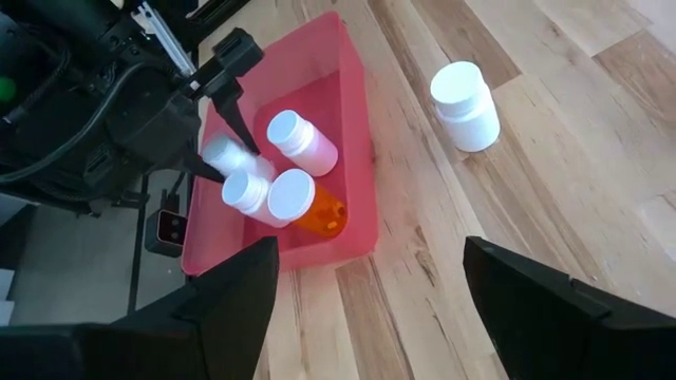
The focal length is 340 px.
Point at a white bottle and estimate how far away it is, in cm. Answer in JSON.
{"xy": [458, 89], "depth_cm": 23.7}
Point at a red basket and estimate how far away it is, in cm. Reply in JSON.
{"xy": [306, 79], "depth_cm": 43.1}
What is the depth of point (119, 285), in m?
2.082
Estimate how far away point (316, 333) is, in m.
0.301
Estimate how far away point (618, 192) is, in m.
0.225
